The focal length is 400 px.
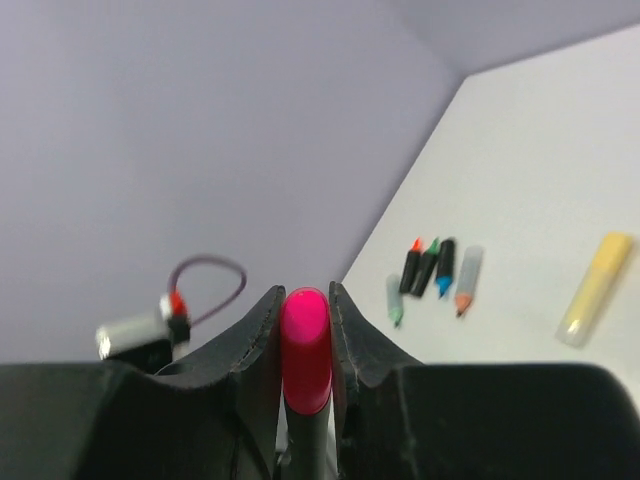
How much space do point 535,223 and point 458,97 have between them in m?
0.433

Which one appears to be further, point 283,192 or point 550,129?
point 283,192

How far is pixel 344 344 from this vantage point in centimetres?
8.9

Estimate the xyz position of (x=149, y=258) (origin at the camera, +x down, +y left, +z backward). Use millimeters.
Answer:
(28, 313, -714)

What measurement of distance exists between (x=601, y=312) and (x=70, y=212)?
0.750 meters

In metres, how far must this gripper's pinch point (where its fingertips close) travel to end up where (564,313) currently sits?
0.350

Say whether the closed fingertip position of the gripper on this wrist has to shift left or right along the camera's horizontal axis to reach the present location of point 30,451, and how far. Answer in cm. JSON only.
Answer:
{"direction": "left", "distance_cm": 1.7}

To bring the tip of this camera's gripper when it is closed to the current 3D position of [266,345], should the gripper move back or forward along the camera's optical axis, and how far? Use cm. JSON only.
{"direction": "back", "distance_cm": 5.9}

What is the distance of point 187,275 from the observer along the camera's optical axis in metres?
0.743

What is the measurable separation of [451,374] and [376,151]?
808 mm

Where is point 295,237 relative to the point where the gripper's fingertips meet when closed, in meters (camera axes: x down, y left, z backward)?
(-0.030, 0.048, -0.644)

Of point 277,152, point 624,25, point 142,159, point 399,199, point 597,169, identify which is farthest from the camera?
point 399,199

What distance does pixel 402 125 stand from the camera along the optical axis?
0.817m

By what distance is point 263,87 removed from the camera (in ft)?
2.353

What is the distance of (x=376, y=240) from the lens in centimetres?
79.4

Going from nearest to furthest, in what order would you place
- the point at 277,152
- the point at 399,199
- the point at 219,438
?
the point at 219,438 → the point at 277,152 → the point at 399,199

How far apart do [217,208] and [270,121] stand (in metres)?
0.189

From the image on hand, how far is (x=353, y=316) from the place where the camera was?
107 mm

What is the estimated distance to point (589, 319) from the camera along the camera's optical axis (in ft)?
1.196

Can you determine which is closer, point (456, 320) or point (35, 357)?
point (456, 320)

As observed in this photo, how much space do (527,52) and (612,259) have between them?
0.460m

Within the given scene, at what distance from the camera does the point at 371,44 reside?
763 mm

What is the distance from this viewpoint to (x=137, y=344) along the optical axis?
24.9 cm

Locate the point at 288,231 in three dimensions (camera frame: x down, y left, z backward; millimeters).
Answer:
(-23, 66, -786)

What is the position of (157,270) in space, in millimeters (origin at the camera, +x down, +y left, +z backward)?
(51, 302, -723)

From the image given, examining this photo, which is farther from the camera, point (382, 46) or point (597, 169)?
point (382, 46)

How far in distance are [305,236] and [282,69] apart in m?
0.317
